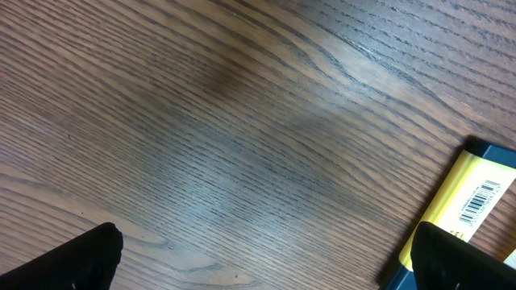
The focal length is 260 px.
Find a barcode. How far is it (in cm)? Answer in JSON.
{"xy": [488, 189], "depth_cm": 13.2}
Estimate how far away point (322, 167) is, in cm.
15.2
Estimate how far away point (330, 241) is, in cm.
17.0
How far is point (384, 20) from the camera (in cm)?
12.3
